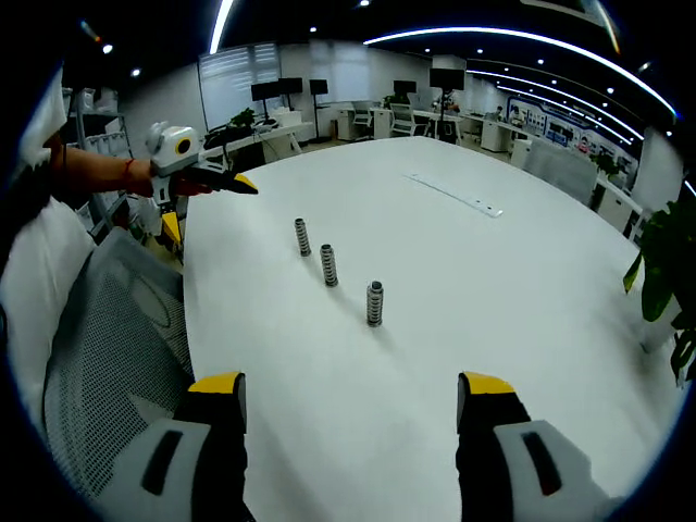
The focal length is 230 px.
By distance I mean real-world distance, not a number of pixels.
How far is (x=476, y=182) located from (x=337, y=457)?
2.310 ft

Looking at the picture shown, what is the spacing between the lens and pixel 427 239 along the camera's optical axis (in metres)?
0.360

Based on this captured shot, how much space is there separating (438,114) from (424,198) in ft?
11.853

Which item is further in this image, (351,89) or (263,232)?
(351,89)

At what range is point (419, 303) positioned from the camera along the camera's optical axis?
26.5cm

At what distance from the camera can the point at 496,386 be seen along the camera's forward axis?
81 mm

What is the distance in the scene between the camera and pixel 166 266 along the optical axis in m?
0.308

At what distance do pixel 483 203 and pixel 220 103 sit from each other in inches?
189.85

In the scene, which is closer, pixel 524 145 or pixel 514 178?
pixel 514 178

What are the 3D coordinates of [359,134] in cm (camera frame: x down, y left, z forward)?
(-285.9, -14.6, 425.2)

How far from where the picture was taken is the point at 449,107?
3.215 metres

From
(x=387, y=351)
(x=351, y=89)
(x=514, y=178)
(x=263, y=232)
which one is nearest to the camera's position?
(x=387, y=351)

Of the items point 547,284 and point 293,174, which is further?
point 293,174

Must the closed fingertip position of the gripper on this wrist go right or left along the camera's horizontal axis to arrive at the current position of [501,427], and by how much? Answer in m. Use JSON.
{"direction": "right", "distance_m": 0.049}

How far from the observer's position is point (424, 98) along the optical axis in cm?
481.8

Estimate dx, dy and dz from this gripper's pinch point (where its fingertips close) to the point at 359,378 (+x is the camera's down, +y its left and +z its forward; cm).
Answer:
(4.3, -0.3, 7.6)

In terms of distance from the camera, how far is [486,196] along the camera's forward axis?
0.496m

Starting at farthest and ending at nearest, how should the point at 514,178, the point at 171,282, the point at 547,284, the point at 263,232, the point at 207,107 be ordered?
the point at 207,107 > the point at 514,178 > the point at 263,232 > the point at 171,282 > the point at 547,284

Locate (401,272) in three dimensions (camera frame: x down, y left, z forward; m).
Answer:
(0.004, -0.067, 0.307)

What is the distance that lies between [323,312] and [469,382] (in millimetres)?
195

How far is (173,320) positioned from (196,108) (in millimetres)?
4754

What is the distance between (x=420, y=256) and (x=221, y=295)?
0.977ft

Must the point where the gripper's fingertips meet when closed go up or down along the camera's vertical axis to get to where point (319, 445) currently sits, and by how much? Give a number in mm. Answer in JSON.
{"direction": "down", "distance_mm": 89}

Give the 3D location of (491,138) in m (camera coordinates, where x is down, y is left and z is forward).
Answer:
(-2.968, -3.143, 3.876)

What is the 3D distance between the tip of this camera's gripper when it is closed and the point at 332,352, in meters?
0.104

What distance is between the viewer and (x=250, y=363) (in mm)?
214

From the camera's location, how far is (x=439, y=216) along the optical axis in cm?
41.5
